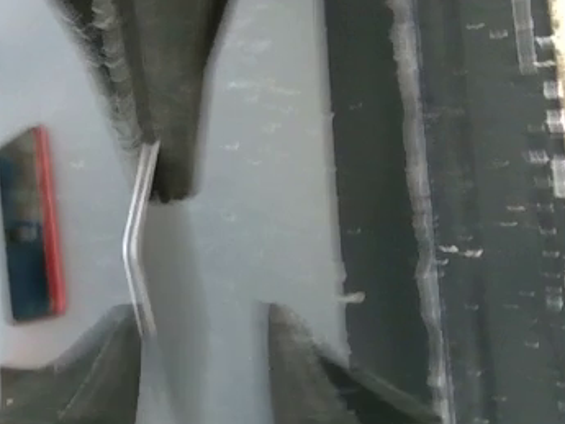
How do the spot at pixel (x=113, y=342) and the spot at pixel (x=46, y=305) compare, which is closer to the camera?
spot at pixel (x=113, y=342)
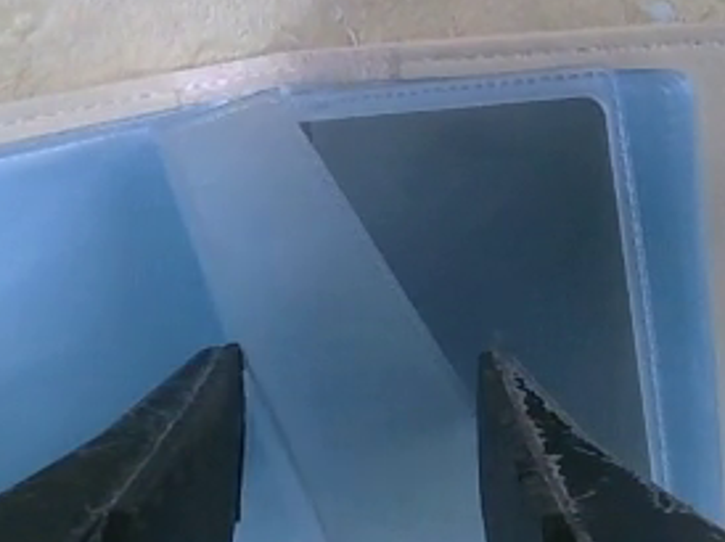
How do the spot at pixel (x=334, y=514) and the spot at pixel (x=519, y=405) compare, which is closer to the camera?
spot at pixel (x=519, y=405)
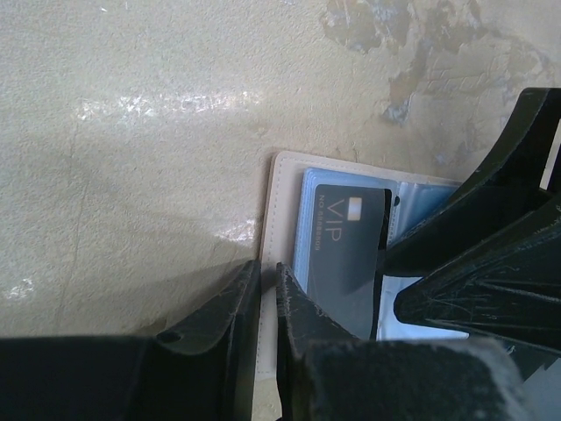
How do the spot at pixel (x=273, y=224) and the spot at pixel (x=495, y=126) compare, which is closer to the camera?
spot at pixel (x=273, y=224)
